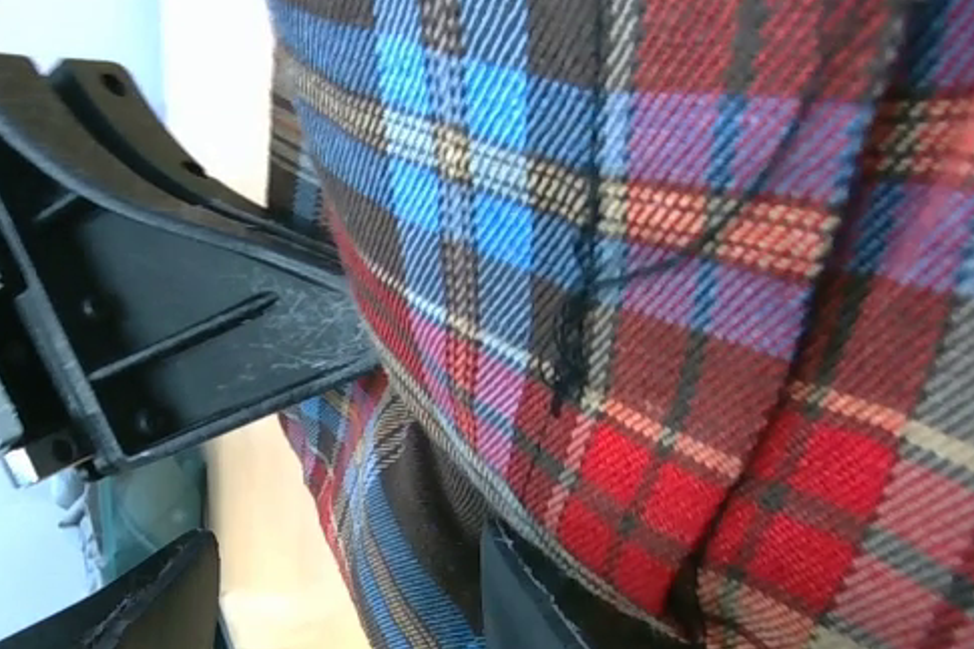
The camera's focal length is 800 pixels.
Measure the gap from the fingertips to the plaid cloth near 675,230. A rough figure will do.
9 cm
